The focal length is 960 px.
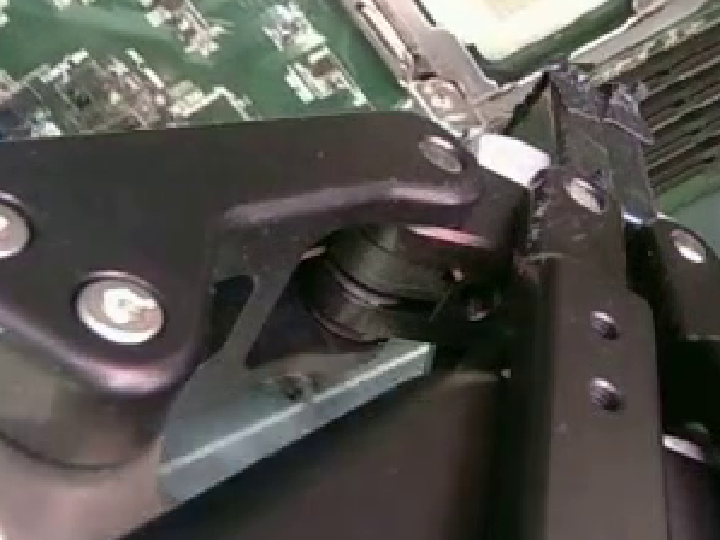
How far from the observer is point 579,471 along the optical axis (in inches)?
2.83

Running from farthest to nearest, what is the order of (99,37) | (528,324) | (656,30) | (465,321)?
(99,37) > (656,30) > (465,321) > (528,324)

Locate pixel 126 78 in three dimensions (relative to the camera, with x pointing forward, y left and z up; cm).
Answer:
(25.9, 6.1, 5.1)

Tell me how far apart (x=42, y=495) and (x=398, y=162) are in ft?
0.168

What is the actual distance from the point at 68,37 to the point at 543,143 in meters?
0.156

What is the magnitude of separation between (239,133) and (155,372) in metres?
0.035

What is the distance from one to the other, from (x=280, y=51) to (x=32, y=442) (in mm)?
189

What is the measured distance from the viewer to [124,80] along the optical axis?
0.260 m

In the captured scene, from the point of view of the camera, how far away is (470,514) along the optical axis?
0.074 meters

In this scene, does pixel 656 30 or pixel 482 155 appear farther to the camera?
pixel 656 30

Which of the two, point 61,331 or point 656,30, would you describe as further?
point 656,30

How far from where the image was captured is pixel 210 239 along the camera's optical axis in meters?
0.084

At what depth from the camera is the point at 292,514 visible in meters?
0.068

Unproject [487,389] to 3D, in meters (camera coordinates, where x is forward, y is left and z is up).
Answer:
(0.086, -0.011, -0.011)

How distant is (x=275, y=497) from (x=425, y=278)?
46mm

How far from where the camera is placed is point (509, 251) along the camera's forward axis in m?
0.112

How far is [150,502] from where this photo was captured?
0.074 metres

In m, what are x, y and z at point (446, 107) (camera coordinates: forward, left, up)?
(0.247, -0.023, 0.042)

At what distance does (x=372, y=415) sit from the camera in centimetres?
8.0

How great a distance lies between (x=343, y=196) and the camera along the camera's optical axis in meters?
0.098

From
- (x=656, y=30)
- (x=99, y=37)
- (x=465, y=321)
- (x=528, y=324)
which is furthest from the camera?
(x=99, y=37)

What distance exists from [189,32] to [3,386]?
192mm

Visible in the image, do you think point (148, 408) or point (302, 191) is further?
point (302, 191)
